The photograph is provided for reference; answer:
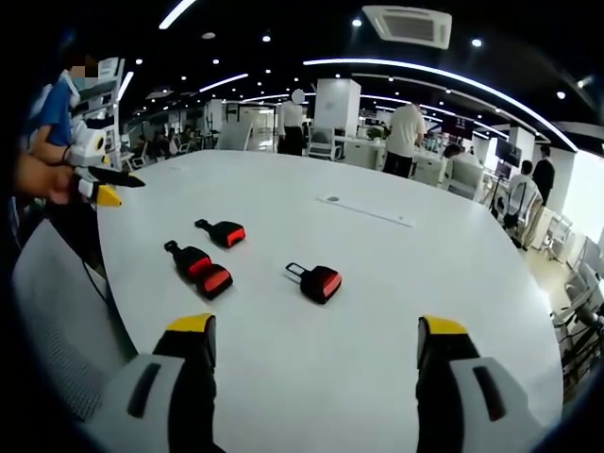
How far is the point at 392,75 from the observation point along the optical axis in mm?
3672

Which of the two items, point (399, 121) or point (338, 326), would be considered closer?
point (338, 326)

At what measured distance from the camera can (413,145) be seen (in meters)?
2.177

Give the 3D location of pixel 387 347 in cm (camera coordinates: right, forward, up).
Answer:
(9.6, 20.4, -14.5)

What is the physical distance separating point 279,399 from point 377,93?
23.475 feet

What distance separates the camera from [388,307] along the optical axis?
0.861 ft

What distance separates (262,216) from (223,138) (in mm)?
1592

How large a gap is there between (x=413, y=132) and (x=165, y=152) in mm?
6065

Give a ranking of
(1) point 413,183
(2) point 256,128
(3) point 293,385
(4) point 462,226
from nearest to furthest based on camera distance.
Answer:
(3) point 293,385
(4) point 462,226
(1) point 413,183
(2) point 256,128

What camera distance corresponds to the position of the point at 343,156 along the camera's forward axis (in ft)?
10.843

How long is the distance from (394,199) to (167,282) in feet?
2.294

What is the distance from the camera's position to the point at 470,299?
26.1cm

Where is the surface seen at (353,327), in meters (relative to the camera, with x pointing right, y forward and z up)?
(0.056, 0.233, -0.126)

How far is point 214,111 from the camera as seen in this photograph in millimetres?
5285

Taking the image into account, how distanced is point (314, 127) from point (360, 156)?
925 millimetres

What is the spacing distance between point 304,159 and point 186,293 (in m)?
1.067

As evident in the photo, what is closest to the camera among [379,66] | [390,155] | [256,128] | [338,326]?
[338,326]

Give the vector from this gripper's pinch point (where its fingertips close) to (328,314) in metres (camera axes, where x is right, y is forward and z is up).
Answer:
(0.021, 0.126, -0.051)

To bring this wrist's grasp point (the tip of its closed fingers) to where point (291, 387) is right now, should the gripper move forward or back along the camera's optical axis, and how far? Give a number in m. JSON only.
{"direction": "forward", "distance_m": 0.035}

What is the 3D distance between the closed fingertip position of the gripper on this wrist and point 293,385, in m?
0.110

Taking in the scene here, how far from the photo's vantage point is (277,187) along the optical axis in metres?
0.682

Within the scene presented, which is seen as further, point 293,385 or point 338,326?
point 338,326

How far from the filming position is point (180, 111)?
15.207ft

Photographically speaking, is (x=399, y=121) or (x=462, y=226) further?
(x=399, y=121)

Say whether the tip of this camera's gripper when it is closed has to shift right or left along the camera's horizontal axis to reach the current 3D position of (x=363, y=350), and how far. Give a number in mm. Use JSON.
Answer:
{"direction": "right", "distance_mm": 60}

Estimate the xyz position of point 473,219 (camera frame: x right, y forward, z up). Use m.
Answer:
(0.639, 0.590, 0.046)

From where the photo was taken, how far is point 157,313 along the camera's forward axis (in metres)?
0.209
